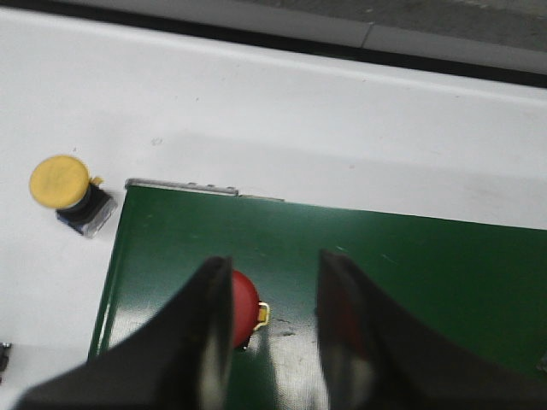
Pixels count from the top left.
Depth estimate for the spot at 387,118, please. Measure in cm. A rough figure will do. From the lens, the spot at 387,118 is about 41 cm away.
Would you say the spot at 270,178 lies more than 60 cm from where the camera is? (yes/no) no
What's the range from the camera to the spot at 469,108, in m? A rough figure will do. From the viewpoint of this photo, the spot at 469,108 is 0.42 m away.
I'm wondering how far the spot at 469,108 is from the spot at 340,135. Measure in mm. From the spot at 340,135 to the spot at 469,108 it is 136 mm.
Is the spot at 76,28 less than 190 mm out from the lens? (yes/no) no
